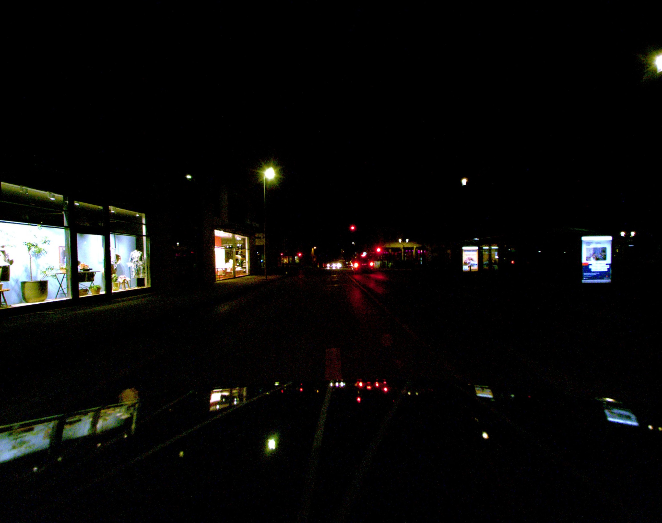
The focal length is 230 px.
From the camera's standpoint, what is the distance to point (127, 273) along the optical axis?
10079mm

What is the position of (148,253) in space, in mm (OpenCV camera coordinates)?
(-8098, -483, 10212)

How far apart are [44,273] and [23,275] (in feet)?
1.55

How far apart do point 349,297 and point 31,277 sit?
33.5 feet

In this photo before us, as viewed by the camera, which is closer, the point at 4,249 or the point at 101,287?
the point at 4,249

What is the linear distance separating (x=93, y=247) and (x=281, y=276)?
14.0m

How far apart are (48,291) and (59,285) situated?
1.36ft

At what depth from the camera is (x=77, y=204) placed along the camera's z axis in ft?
24.3

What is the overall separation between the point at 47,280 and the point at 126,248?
3.06 metres

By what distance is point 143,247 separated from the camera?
33.7 ft

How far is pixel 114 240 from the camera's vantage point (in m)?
9.55

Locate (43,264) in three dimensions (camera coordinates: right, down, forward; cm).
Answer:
(-904, 0, 728)

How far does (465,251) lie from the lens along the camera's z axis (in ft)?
58.0

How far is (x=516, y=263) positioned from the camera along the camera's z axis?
46.5 feet

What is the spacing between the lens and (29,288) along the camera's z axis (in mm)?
6544

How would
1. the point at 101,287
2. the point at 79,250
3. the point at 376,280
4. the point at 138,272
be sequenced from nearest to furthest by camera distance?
1. the point at 79,250
2. the point at 101,287
3. the point at 138,272
4. the point at 376,280

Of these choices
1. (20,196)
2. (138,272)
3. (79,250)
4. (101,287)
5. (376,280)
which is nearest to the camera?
(20,196)

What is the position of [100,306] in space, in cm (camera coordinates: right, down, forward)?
(-796, 146, 797)

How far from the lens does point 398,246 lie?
3826 centimetres

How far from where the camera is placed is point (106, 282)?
8377mm

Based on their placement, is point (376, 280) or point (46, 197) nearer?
point (46, 197)

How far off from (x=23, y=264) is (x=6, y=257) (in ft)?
2.34

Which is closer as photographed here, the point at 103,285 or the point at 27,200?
the point at 27,200
